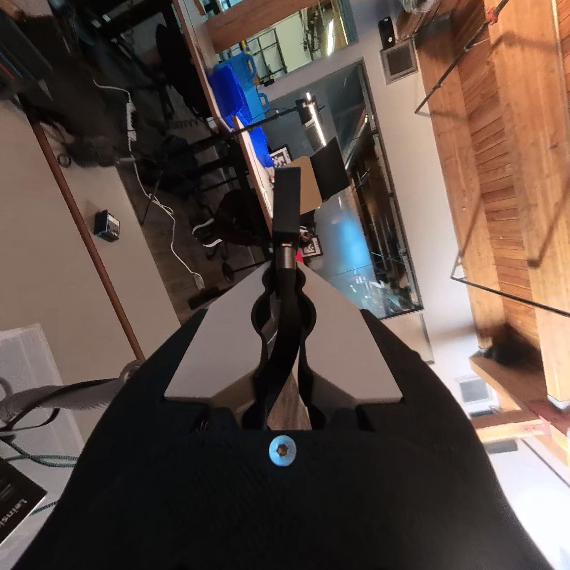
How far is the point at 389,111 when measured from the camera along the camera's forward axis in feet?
10.883

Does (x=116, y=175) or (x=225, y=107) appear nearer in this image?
(x=116, y=175)

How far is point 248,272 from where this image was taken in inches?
143.98

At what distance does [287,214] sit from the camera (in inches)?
3.70

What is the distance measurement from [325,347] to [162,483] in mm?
53

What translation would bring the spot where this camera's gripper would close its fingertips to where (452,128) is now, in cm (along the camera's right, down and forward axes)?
(222.5, -207.0, 302.7)

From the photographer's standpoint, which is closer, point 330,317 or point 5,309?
point 330,317

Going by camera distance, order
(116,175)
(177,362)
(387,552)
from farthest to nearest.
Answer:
1. (116,175)
2. (177,362)
3. (387,552)

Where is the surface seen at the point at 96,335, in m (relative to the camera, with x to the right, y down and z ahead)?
(-0.353, 0.094, 0.447)

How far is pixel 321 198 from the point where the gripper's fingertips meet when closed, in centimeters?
154.3

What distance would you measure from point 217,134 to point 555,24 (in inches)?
112.42

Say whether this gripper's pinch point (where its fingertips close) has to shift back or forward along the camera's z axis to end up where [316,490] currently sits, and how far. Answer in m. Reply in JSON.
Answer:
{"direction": "back", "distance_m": 0.109}

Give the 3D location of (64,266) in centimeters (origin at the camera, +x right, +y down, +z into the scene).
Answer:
(-39.5, -3.4, 42.9)

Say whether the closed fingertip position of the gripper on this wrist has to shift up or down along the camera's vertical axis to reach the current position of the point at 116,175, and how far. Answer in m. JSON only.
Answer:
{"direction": "up", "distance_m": 0.270}

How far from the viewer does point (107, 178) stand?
0.582m

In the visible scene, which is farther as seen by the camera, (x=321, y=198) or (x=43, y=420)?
(x=321, y=198)

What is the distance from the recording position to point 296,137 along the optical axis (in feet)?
11.722

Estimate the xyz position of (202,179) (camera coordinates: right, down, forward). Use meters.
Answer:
(-0.964, -1.226, 2.777)

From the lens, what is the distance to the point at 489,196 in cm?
314.2

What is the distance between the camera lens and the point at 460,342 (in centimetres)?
385.1

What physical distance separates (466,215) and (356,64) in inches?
102.04

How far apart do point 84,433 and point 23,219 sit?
1.177ft

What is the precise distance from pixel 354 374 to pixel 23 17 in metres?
0.923

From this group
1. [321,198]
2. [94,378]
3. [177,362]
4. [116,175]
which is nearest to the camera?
[177,362]

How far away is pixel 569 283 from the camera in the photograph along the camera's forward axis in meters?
2.287

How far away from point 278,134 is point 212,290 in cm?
268.1

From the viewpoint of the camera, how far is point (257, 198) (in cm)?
175.6
